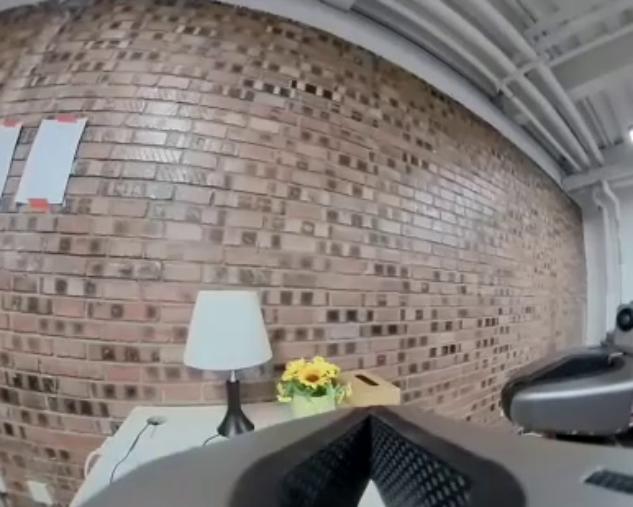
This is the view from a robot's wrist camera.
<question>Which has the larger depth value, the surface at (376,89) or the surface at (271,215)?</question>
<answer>surface at (376,89)</answer>
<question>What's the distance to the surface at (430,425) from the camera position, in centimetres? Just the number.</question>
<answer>7.1</answer>
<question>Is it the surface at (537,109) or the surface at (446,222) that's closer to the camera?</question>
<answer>surface at (446,222)</answer>
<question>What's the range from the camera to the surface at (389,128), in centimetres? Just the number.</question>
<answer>105.4</answer>
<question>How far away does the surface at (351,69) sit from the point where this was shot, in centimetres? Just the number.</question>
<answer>103.4</answer>
